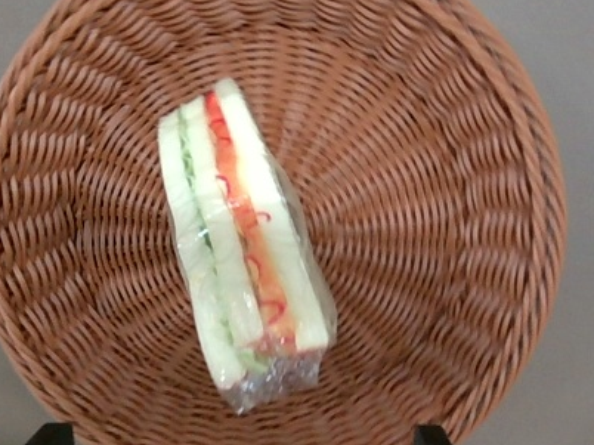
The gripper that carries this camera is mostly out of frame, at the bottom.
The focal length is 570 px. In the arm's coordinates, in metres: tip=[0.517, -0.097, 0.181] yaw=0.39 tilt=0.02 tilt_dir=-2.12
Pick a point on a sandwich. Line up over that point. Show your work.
Sandwich: pixel (240, 244)
Going straight down, the gripper lands at: (259, 367)
Gap right in the picture ≈ -0.009 m
Gap up in the picture ≈ 0.041 m
Picture right, in the arm's axes = (cos(yaw), sin(yaw)) = (cos(0.39), sin(0.39)) = (0.925, 0.380)
Picture up, in the arm's axes = (-sin(yaw), cos(yaw)) = (-0.380, 0.925)
Move = gap right · picture right + gap up · picture up = -0.009 · (0.925, 0.380) + 0.041 · (-0.380, 0.925) = (-0.024, 0.035) m
New position = tip + move = (0.517, -0.097) + (-0.024, 0.035) = (0.493, -0.062) m
Distance to move = √((-0.024)² + 0.035²) = 0.042 m
Already lined up (within 0.02 m)? 0.042 ≥ 0.02, so no
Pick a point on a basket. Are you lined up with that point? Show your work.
Basket: pixel (433, 153)
Going straight down, the gripper lands at: (259, 367)
Gap right in the picture ≈ 0.089 m
Gap up in the picture ≈ 0.076 m
Picture right, in the arm's axes = (cos(yaw), sin(yaw)) = (cos(0.39), sin(0.39)) = (0.925, 0.380)
Picture up, in the arm's axes = (-sin(yaw), cos(yaw)) = (-0.380, 0.925)
Move = gap right · picture right + gap up · picture up = 0.089 · (0.925, 0.380) + 0.076 · (-0.380, 0.925) = (0.053, 0.104) m
New position = tip + move = (0.517, -0.097) + (0.053, 0.104) = (0.570, 0.007) m
Distance to move = √(0.053² + 0.104²) = 0.117 m
Lined up (within 0.02 m)? 0.117 ≥ 0.02, so no
